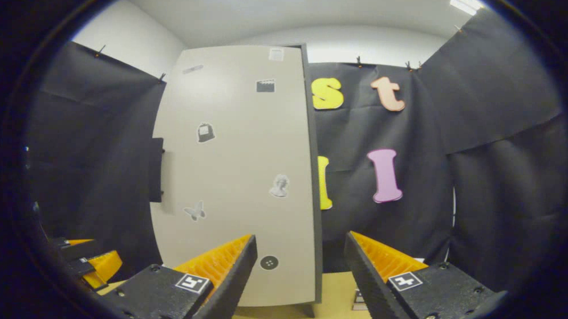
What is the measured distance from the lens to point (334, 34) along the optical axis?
1132 mm

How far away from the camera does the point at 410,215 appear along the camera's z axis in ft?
2.361

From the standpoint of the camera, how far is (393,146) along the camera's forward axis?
81.4 cm

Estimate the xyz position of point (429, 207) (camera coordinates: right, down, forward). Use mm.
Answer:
(748, 278, 691)

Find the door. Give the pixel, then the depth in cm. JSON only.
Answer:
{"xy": [238, 184], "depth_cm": 35.8}

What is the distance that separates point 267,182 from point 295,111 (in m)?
0.198

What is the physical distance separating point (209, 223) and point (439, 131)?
1159 millimetres

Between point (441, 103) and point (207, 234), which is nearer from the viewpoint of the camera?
point (207, 234)

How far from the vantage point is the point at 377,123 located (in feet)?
2.859

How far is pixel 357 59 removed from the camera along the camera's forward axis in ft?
3.305

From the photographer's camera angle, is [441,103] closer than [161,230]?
No

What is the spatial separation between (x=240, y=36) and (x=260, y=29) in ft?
0.764

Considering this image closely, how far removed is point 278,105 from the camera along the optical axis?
413 mm

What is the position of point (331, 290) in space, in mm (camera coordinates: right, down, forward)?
(192, 636, 569)

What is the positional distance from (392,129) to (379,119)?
94 millimetres

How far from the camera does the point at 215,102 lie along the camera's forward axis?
1.253ft

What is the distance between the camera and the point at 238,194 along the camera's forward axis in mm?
354
